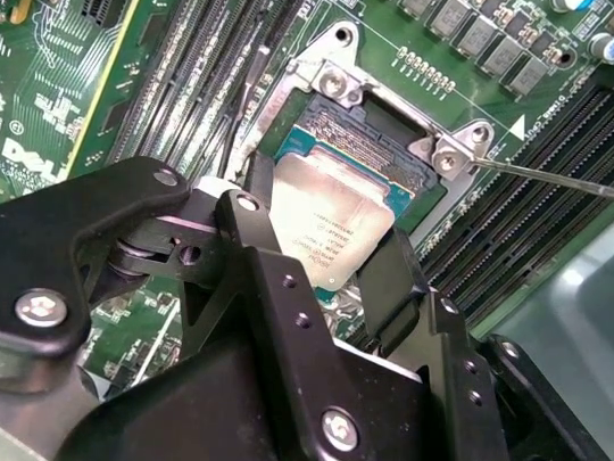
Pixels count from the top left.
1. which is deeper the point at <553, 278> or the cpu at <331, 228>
point at <553, 278>
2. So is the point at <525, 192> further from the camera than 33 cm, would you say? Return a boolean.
False
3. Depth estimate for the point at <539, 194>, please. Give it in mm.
162
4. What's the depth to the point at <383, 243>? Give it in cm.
15.3
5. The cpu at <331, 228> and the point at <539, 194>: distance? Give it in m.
0.076
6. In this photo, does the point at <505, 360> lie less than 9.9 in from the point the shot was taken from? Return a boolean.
True
